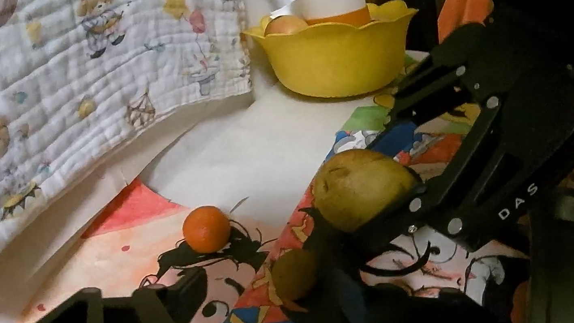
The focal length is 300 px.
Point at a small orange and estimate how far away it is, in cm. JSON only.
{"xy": [206, 228], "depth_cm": 19.9}
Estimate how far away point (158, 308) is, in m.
0.089
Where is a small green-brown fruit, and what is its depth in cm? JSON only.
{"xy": [296, 273], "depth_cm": 15.9}
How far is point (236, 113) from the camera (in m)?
0.367
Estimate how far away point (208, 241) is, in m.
0.198
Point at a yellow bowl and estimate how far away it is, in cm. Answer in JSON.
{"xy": [335, 55], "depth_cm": 27.8}
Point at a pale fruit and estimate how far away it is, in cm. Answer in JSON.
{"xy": [286, 26], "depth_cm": 29.8}
